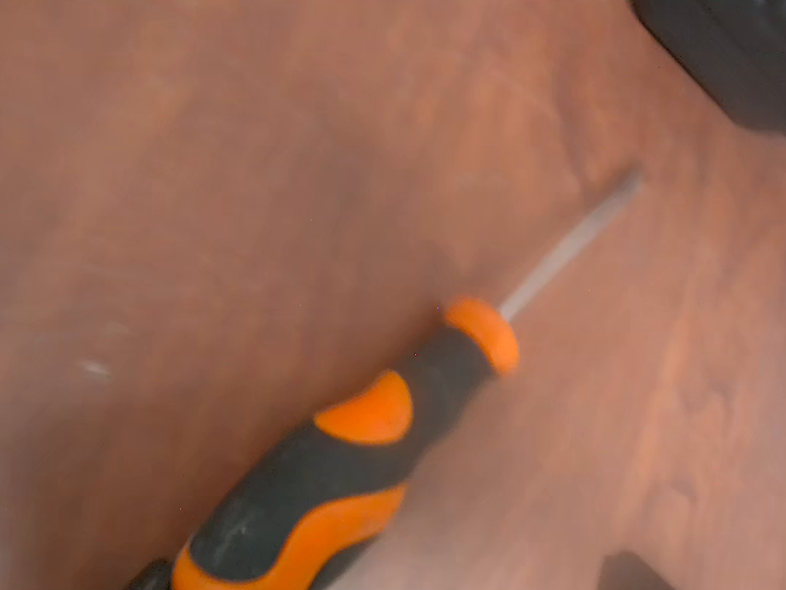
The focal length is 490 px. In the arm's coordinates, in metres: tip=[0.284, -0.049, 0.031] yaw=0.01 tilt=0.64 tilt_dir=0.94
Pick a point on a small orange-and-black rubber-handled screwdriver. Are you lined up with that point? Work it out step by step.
Small orange-and-black rubber-handled screwdriver: pixel (338, 472)
Where the gripper would land if lowered vertically: (363, 530)
Gap right in the picture: about -0.013 m
Gap up in the picture: about 0.021 m
Picture right, in the arm's axes = (cos(yaw), sin(yaw)) = (cos(0.01), sin(0.01)) = (1.000, 0.010)
Picture up, in the arm's axes = (-sin(yaw), cos(yaw)) = (-0.010, 1.000)
Move = gap right * picture right + gap up * picture up = -0.013 * (1.000, 0.010) + 0.021 * (-0.010, 1.000) = (-0.013, 0.021) m
New position = tip + move = (0.284, -0.049) + (-0.013, 0.021) = (0.271, -0.028) m
Distance to move = sqrt((-0.013)^2 + 0.021^2) = 0.025 m
Lined up (within 0.02 m)? 0.025 >= 0.02, so no
